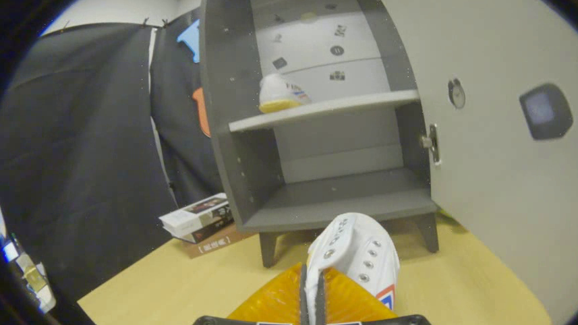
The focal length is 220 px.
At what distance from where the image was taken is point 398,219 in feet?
1.609

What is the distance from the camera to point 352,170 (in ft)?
1.919

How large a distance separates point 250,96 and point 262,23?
360 mm

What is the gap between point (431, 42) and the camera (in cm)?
18.3

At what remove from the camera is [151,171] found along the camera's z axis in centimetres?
88.0

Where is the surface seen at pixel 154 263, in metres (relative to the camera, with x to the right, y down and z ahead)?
(-0.405, 0.324, 0.476)

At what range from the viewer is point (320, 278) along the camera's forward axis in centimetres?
11.6

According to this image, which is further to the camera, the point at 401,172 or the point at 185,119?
the point at 185,119

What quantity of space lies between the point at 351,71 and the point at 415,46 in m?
0.321

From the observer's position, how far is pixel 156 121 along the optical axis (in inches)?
37.31

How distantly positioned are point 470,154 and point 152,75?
52.21 inches

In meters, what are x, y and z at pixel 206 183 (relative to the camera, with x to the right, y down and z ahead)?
(-0.386, 0.107, 0.952)

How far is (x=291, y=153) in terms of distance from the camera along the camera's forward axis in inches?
24.56

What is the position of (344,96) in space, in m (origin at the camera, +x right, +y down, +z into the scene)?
(0.147, -0.211, 0.555)

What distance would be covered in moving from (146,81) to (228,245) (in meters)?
1.027

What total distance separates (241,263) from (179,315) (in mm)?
220

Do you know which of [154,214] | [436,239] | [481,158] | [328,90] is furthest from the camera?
[154,214]

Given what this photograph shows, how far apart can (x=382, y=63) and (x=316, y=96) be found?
0.732ft

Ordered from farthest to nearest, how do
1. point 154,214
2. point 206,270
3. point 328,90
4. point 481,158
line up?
point 154,214 → point 328,90 → point 206,270 → point 481,158

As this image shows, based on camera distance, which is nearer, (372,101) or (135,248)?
(372,101)

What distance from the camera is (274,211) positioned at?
0.430 meters

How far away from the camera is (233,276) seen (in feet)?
1.299

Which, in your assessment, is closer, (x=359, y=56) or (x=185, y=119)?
(x=359, y=56)
